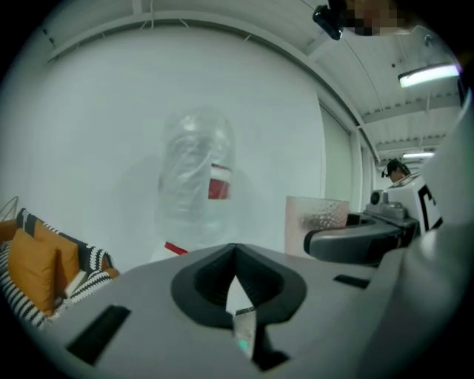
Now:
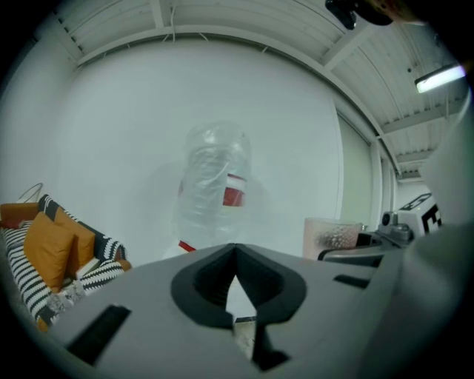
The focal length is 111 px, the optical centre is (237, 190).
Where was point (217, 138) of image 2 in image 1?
[198, 125]
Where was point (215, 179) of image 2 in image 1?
[198, 170]
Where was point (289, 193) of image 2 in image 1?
[274, 183]
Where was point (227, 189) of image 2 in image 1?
[211, 180]
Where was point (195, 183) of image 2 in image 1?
[176, 176]
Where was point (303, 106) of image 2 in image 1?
[286, 96]
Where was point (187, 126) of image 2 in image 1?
[165, 116]
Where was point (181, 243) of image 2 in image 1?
[167, 244]
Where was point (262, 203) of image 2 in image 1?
[248, 194]
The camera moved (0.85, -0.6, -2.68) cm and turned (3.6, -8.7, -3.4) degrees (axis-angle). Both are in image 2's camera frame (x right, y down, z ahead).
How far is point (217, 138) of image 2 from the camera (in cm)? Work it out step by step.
In image 1: (198, 125)
Lens distortion: too large to triangulate
Depth ≈ 33.8 cm
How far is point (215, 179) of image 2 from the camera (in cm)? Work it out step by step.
In image 1: (198, 170)
Lens distortion: small
Without the rotation = (198, 170) rotated by (-3.6, 8.7, 3.4) degrees = (217, 176)
Disparity in y = 176 - 179 = -3 px, too small to triangulate
Depth ≈ 33.4 cm
